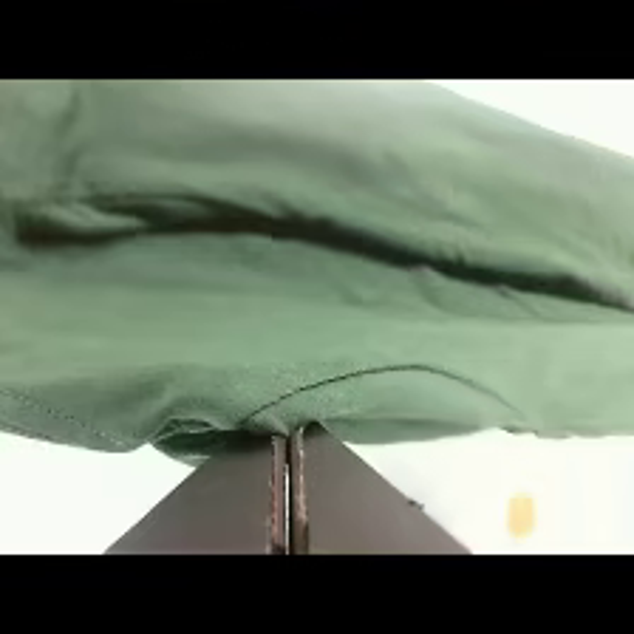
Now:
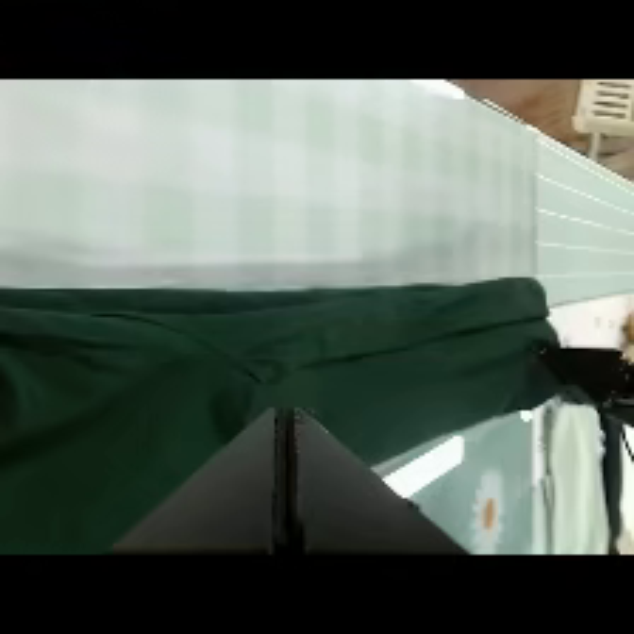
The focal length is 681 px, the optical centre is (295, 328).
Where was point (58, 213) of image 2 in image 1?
out of view
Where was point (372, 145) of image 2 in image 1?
out of view
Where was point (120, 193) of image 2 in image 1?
out of view
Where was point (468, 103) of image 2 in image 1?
out of view
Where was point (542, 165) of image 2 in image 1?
out of view
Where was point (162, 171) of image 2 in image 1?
out of view
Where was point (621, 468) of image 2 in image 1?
out of view
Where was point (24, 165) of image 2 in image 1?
out of view
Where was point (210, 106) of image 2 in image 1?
out of view
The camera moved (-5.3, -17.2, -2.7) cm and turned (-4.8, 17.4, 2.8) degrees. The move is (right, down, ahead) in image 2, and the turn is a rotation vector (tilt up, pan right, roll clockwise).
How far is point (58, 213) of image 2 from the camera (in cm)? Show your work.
Match in image 1: out of view, so can't triangulate
Depth ≈ 32.8 cm
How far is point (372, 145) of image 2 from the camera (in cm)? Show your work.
Match in image 1: out of view, so can't triangulate
Depth ≈ 56.8 cm
